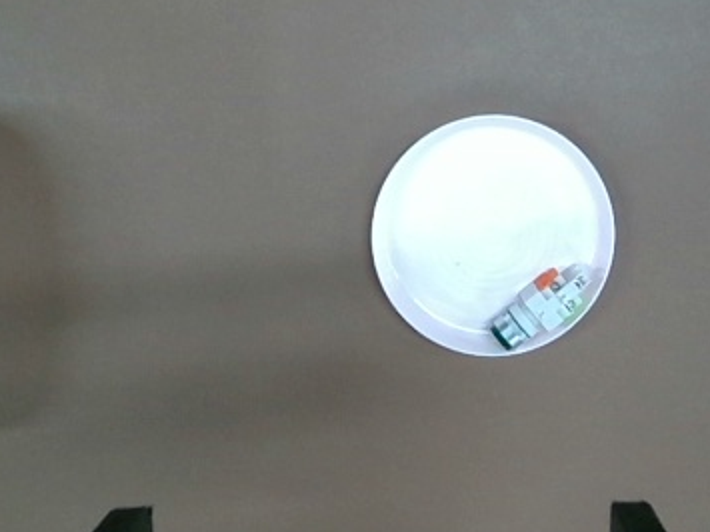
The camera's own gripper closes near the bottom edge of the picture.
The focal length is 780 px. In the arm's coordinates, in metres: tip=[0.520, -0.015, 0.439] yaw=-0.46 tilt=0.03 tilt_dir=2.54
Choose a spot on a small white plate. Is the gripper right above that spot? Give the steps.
Small white plate: pixel (495, 199)
Going straight down, the gripper lands at: (431, 250)
Gap right in the picture ~ 0.049 m
Gap up in the picture ~ 0.040 m
Picture right, in the arm's axes = (cos(yaw), sin(yaw)) = (cos(-0.46), sin(-0.46)) = (0.896, -0.444)
Picture up, in the arm's axes = (-sin(yaw), cos(yaw)) = (0.444, 0.896)
Move = gap right * picture right + gap up * picture up = 0.049 * (0.896, -0.444) + 0.040 * (0.444, 0.896) = (0.062, 0.014) m
Target = tip + move = (0.520, -0.015) + (0.062, 0.014) = (0.582, -0.001) m
Distance to move = sqrt(0.062**2 + 0.014**2) = 0.064 m
Lined up (within 0.02 m)? 0.064 >= 0.02, so no
